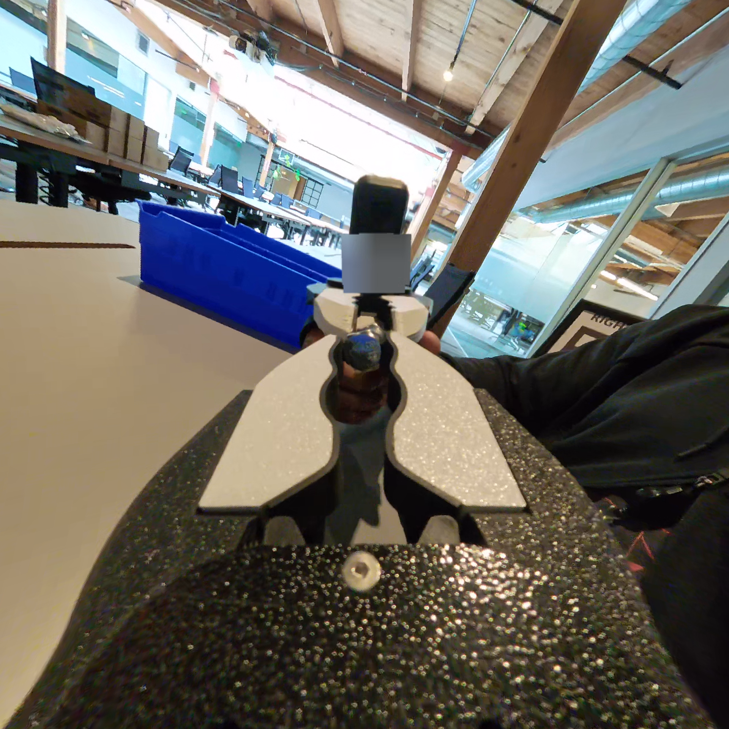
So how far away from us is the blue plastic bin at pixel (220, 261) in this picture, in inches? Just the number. 15.6
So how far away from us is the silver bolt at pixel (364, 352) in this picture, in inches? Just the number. 4.9
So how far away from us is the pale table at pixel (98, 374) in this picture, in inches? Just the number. 9.5
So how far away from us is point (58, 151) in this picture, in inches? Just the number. 61.7
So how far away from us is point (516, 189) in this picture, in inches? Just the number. 62.0
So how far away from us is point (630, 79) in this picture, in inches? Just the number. 121.5
